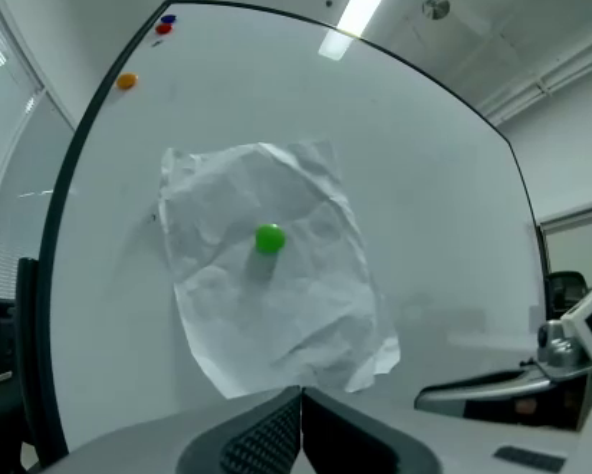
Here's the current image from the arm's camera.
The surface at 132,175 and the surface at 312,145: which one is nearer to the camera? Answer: surface at 132,175
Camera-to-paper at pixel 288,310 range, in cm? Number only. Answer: 20.5
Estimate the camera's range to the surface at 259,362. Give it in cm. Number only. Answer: 17.9
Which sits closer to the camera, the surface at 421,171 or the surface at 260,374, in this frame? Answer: surface at 260,374
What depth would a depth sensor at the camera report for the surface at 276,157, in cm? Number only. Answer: 25.3
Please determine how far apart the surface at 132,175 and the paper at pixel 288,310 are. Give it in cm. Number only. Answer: 21.7
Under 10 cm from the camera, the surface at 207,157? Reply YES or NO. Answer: NO
